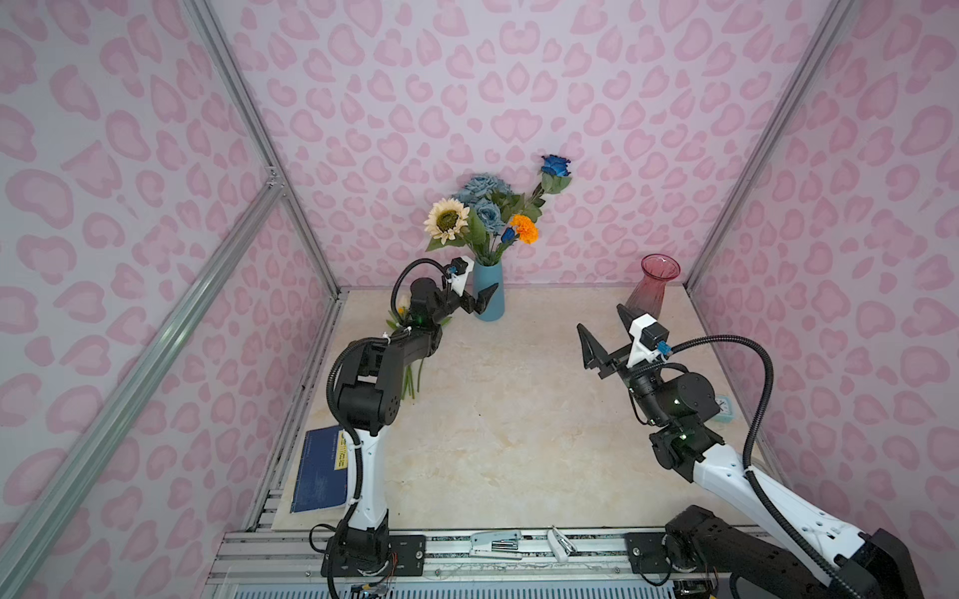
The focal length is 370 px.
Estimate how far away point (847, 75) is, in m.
0.723
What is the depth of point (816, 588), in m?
0.464
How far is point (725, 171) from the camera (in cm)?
97.1
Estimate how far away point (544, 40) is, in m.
0.764
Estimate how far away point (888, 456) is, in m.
0.670
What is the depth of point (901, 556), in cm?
40.6
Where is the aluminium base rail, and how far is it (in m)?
(571, 565), 0.739 m
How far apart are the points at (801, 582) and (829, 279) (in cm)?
60.1
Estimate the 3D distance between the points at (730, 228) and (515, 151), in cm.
65.4
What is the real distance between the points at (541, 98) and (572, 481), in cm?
86.7
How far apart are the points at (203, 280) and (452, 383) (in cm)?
59.0
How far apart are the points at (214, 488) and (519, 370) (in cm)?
72.4
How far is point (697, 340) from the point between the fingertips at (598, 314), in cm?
18.2
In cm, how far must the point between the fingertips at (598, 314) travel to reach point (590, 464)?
40.1
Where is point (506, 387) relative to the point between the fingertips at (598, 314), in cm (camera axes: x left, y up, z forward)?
15.6, -19.1, 32.1
